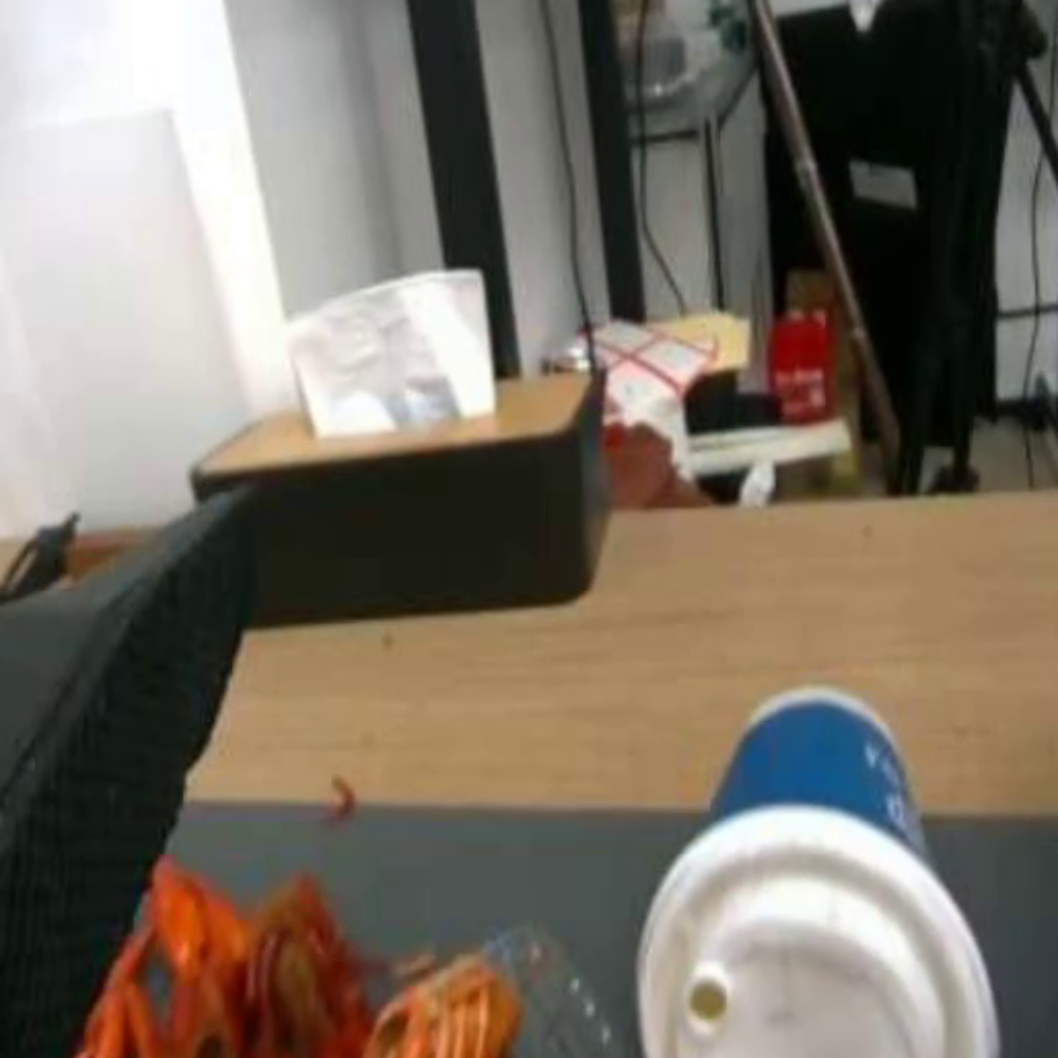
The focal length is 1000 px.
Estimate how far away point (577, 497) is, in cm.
55.4
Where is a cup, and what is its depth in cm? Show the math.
Pixel: (818, 947)
Edges: (643, 925), (970, 925)
Apparent span = 970 - 643 = 327 px
Real span ~ 8.1 cm
Depth = focal length * real span / apparent span = 1000 * 8.1 / 327 = 24.8 cm
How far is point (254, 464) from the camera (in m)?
0.570
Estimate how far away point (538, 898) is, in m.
0.385
